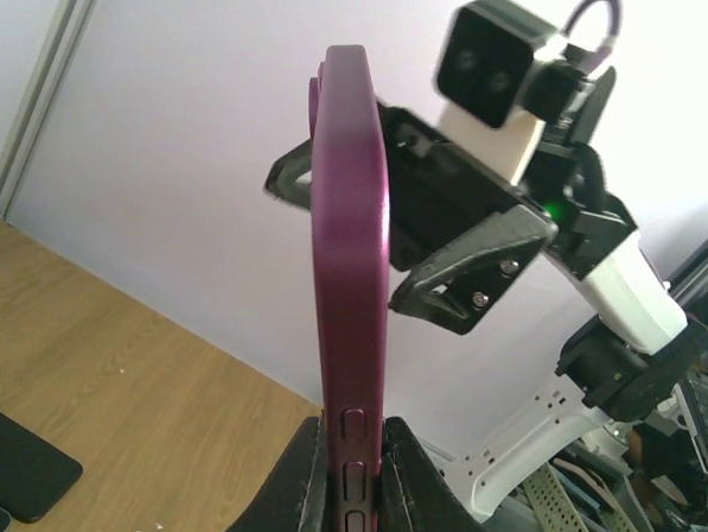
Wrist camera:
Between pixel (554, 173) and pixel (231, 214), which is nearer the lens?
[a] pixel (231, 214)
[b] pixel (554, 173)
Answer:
[b]
